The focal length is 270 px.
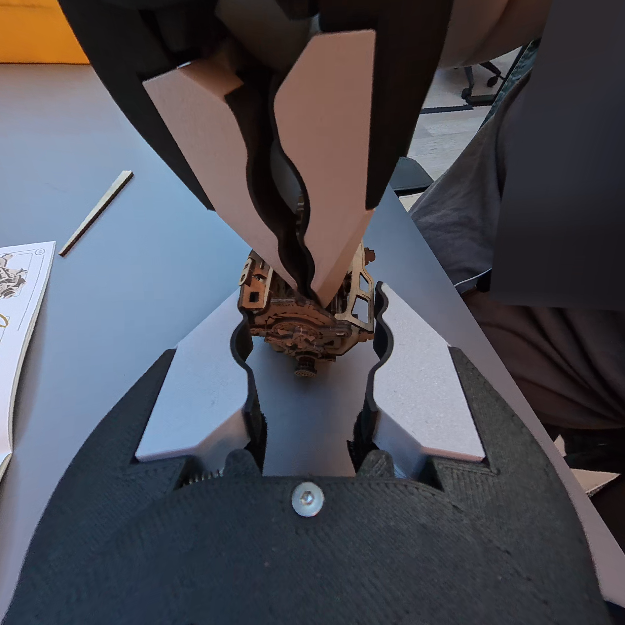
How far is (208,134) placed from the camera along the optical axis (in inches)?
3.15

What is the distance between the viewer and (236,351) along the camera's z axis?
91 millimetres

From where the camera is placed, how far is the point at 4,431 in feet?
0.480

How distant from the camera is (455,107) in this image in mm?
1940

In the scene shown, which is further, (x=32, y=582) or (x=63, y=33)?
(x=63, y=33)

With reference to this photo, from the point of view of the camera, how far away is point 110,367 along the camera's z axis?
17.1 cm

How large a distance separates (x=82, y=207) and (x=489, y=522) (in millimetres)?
320

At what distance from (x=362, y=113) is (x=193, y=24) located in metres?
0.045

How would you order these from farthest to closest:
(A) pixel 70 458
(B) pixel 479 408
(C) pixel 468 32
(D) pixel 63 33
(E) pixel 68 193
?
(D) pixel 63 33 > (E) pixel 68 193 > (C) pixel 468 32 > (A) pixel 70 458 > (B) pixel 479 408

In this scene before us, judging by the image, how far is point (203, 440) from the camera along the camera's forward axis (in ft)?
0.211

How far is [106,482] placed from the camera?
5.8 cm

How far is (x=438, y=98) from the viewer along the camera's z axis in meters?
1.995

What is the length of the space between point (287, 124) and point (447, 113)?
245.2 centimetres

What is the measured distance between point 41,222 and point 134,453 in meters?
0.261

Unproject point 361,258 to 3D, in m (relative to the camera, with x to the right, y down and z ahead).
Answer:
(0.027, -0.030, 0.148)

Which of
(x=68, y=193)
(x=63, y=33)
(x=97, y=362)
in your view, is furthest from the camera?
(x=63, y=33)

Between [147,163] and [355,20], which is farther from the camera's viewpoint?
[147,163]

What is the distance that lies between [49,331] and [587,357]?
1.274 ft

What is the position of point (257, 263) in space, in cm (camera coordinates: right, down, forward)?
(-2.6, -2.3, 12.8)

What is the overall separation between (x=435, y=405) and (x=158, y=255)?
0.727 feet

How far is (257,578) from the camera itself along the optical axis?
42 mm

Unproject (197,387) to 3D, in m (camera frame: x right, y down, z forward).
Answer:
(-0.033, 0.021, 0.078)
